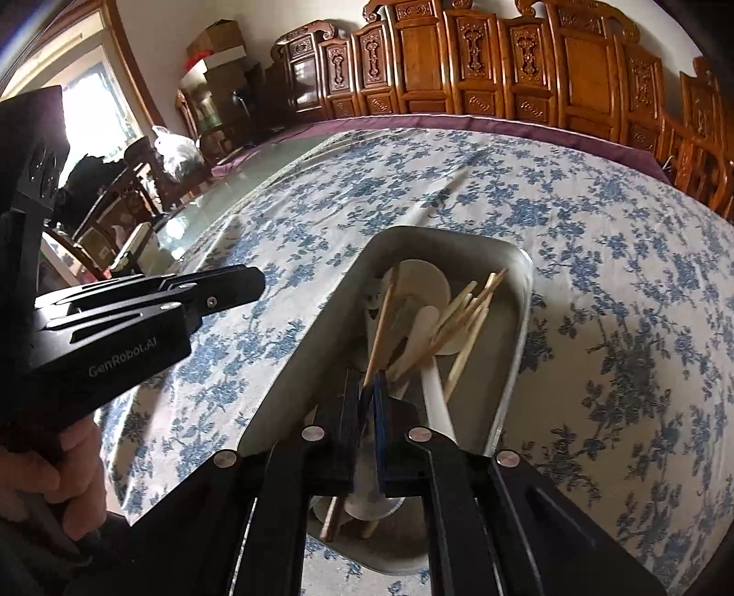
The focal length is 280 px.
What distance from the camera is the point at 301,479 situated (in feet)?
0.199

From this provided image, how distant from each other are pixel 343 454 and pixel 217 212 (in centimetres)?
56.5

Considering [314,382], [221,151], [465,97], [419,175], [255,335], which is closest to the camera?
[314,382]

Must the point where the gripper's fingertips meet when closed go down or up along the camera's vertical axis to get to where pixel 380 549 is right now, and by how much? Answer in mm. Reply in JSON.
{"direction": "down", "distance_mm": 105}

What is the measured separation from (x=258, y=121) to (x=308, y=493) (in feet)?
5.946

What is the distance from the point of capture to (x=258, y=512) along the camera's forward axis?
48 mm

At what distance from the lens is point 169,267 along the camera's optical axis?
0.414 meters

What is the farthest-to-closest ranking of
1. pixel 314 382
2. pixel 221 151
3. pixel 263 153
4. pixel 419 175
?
pixel 221 151
pixel 263 153
pixel 419 175
pixel 314 382

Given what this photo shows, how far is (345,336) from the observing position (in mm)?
202

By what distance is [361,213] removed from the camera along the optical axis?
339 millimetres

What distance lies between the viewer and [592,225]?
0.236 m

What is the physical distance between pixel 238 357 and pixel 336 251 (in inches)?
5.94

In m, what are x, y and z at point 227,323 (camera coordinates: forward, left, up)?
(0.274, 0.146, -0.015)

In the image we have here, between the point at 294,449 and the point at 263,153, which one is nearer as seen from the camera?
the point at 294,449

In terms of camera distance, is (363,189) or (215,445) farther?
(363,189)

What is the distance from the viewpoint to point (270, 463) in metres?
0.065

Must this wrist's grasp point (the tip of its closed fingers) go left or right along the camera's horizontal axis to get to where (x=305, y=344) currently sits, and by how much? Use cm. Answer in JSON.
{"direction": "left", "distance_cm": 3.7}

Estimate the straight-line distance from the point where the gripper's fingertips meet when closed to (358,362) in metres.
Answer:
0.075

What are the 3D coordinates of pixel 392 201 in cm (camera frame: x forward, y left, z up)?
(34.2, -3.5, 13.9)

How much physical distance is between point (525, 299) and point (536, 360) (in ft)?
0.150

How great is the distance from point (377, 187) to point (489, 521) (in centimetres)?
39.5

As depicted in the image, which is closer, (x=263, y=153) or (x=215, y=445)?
(x=215, y=445)

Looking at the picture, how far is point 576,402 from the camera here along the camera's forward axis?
0.145m

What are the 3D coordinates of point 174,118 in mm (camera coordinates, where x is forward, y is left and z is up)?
(1258, 1307, 1306)

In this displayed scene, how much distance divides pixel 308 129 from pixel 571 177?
4.277 ft

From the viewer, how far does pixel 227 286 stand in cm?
12.4

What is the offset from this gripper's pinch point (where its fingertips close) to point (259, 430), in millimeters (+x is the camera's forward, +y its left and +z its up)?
(14, 62, -33)
